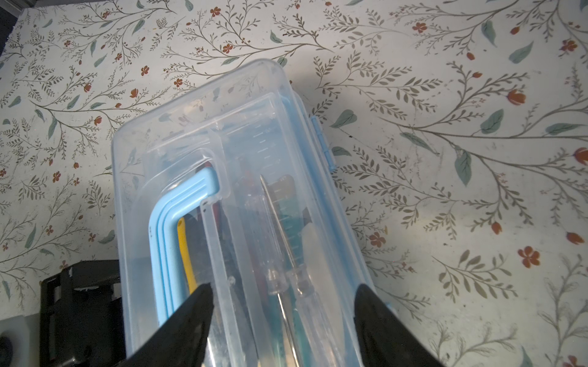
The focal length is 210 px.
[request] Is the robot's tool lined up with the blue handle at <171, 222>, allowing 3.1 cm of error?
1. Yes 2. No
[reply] 2
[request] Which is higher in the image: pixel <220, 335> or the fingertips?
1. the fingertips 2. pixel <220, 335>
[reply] 1
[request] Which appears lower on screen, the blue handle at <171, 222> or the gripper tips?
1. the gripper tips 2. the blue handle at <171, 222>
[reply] 1
